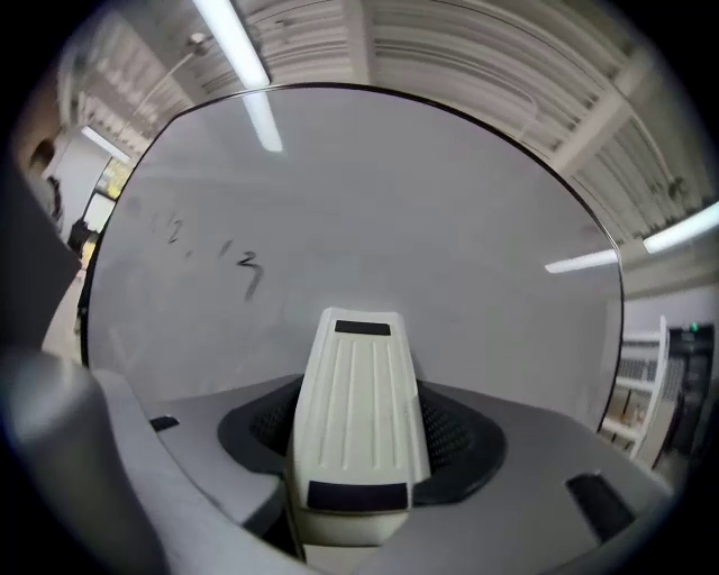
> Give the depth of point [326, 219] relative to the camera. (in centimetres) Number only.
12.5
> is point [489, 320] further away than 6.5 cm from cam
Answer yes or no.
yes
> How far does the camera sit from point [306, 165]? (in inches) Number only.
5.2
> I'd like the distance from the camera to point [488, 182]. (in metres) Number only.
0.124
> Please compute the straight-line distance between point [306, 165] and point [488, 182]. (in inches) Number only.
6.8
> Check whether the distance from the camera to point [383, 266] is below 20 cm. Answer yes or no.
yes
